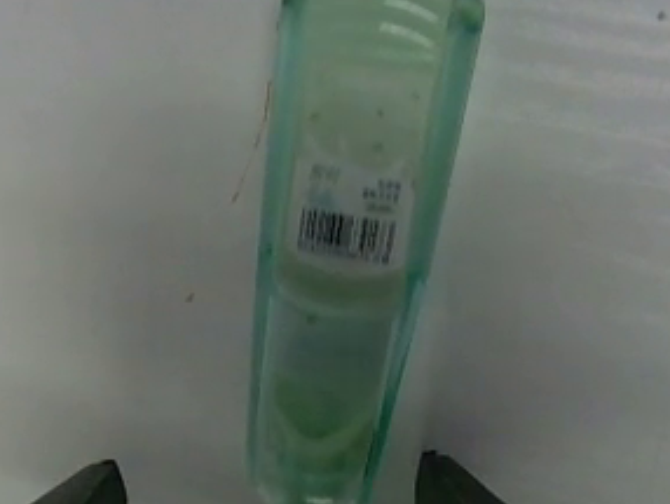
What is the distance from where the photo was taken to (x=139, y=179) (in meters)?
0.148

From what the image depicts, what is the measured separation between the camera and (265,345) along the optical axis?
0.139 m

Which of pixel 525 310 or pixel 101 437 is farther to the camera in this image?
pixel 101 437

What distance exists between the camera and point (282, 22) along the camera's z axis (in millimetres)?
136

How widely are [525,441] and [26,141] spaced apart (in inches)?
3.65

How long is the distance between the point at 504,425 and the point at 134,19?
8.4 cm

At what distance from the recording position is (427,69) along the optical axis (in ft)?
0.423

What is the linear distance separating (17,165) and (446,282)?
72mm

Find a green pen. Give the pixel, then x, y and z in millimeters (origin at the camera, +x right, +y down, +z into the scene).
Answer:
[343, 266], at (1, 2, 131)

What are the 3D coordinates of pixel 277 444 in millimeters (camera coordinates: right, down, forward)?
(-9, 30, 141)

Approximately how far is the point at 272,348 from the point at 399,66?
0.143ft

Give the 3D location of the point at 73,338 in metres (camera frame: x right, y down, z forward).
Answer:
(-0.045, 0.015, 0.156)

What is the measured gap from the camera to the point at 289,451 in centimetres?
14.0

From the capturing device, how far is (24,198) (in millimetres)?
153

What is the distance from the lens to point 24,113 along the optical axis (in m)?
0.149

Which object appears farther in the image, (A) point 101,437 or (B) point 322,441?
(A) point 101,437

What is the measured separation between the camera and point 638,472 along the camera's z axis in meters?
0.141
